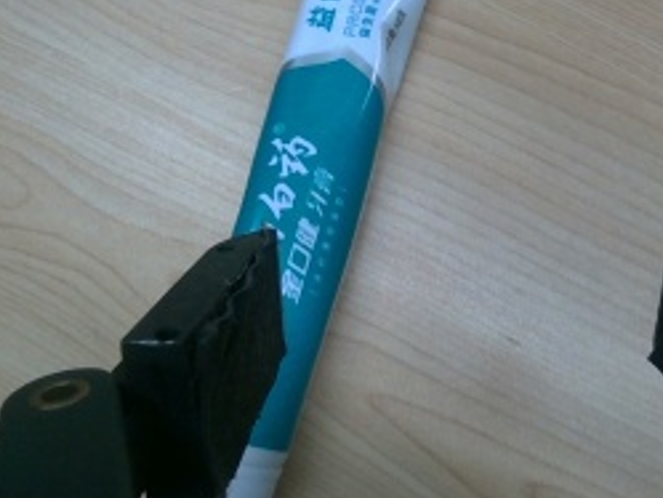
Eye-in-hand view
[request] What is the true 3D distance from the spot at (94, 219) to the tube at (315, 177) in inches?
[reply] approximately 2.9in
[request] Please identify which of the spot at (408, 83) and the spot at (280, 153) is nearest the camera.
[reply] the spot at (280, 153)
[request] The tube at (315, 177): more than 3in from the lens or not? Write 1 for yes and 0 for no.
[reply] 1
